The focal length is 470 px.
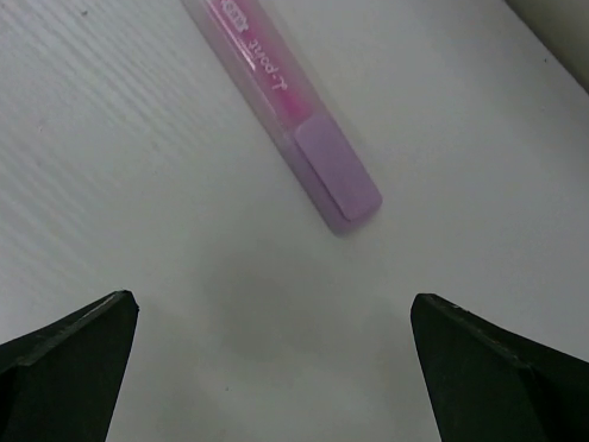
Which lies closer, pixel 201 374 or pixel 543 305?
pixel 201 374

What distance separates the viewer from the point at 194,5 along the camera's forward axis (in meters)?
0.18

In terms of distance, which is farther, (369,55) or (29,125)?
(369,55)

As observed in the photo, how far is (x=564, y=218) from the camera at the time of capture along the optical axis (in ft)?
0.70

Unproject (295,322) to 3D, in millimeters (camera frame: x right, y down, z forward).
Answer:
(0, 42, 194)

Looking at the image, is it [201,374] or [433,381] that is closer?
[433,381]

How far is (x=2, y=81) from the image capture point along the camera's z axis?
16.7 centimetres

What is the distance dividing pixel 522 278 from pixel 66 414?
0.19 meters

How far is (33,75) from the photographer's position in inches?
6.66

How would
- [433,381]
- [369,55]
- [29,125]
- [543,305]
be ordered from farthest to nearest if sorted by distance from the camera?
[543,305] → [369,55] → [29,125] → [433,381]

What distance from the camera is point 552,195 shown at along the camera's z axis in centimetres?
21.3

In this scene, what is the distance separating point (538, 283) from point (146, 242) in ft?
0.56

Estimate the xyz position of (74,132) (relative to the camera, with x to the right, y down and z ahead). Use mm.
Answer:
(-83, -33, 173)

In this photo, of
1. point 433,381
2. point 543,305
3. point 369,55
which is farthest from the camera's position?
point 543,305

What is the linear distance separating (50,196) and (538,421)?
16.9cm

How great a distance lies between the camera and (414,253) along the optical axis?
0.20 metres

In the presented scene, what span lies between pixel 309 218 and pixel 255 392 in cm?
7.6

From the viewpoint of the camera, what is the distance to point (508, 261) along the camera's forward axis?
0.691 feet

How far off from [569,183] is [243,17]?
0.16 meters

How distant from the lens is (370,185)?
0.595 feet

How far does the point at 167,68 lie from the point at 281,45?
0.04 meters

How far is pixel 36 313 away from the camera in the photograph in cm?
17.4

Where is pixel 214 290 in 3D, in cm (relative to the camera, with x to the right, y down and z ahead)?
(-3.2, 2.8, 18.7)
